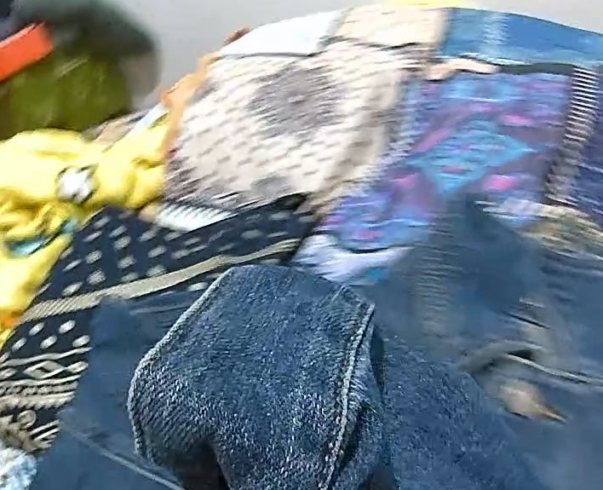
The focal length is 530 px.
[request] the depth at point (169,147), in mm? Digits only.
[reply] 553
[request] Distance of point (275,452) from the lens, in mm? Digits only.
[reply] 98
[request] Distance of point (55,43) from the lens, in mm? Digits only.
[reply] 1338
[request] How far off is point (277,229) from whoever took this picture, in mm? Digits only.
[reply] 459
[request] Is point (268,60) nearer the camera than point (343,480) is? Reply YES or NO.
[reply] NO
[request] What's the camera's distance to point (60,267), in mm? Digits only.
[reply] 419
